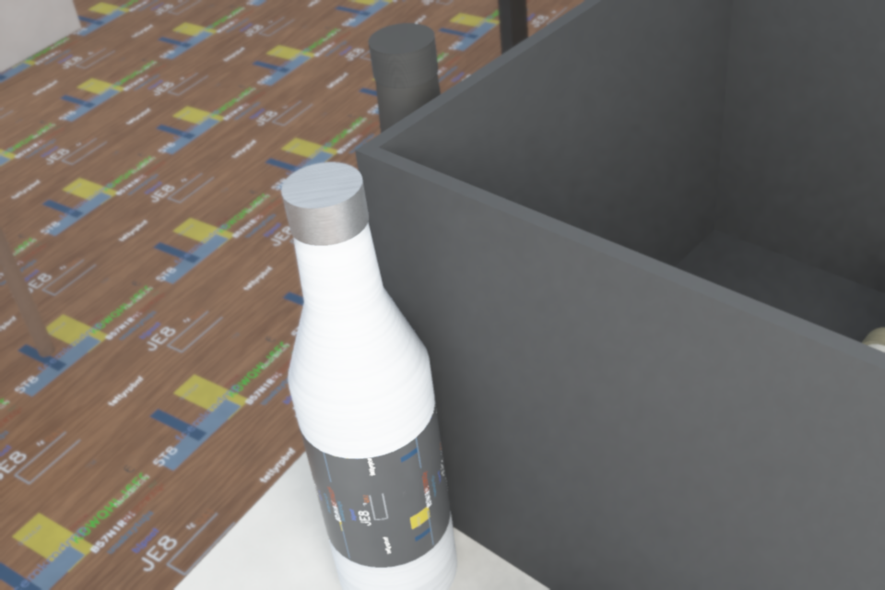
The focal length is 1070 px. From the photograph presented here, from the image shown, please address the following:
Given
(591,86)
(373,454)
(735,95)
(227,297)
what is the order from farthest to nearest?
1. (227,297)
2. (735,95)
3. (591,86)
4. (373,454)

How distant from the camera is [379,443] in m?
0.440

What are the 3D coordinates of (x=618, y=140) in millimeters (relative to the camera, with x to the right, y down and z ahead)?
(94, -83, 577)

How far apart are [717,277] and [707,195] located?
0.176ft

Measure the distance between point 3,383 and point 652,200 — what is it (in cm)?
148.3

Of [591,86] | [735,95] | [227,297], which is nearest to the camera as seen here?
[591,86]

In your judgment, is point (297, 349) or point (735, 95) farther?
point (735, 95)

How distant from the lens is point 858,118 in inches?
23.81

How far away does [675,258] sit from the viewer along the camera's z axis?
2.268 ft

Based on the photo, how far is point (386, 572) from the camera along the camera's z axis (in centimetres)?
49.4

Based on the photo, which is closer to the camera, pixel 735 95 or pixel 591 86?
pixel 591 86

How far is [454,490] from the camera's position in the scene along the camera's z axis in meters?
0.532

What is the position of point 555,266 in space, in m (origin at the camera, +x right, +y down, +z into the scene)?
(0.041, -0.010, 0.385)

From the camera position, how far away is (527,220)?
382 millimetres

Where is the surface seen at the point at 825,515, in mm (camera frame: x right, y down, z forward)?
(129, 74, 360)

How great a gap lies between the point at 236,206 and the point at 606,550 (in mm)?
1793

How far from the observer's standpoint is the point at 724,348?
34.9 centimetres

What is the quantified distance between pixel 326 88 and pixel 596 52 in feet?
6.710

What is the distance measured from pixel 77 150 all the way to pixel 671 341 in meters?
2.248

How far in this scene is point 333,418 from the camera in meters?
0.431

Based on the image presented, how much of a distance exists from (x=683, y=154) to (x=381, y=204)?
0.271 meters

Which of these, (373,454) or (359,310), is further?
(373,454)

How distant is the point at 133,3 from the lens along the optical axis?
300.3 centimetres
